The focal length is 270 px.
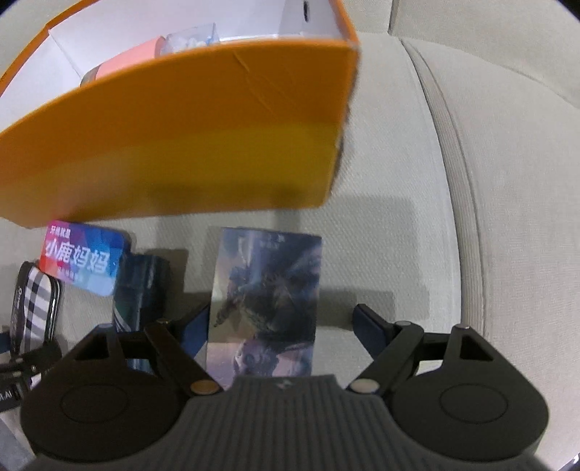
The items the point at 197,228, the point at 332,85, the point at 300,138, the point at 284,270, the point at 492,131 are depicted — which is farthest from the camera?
the point at 492,131

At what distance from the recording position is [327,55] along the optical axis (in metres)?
0.06

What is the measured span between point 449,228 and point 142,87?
193 mm

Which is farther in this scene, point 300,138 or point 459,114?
point 459,114

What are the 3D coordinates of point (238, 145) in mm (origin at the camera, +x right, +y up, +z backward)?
(-20, 40, -104)

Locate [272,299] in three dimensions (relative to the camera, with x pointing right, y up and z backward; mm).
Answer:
(-7, -24, -123)

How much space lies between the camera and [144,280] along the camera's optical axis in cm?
12.5

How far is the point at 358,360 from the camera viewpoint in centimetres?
14.5

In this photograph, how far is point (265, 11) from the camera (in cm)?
19.0

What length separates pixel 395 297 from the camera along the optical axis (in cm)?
15.6

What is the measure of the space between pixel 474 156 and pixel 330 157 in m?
0.17

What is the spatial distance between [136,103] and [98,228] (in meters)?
0.12

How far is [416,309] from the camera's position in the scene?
154 millimetres

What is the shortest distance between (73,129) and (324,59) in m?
0.09

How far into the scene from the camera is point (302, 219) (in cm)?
17.1

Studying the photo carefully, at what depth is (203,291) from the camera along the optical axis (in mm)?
156

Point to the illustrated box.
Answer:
(265, 301)

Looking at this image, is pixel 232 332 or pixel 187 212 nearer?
pixel 232 332

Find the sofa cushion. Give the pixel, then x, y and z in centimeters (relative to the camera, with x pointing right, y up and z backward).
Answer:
[471, 217], at (13.7, 2.1, -17.3)
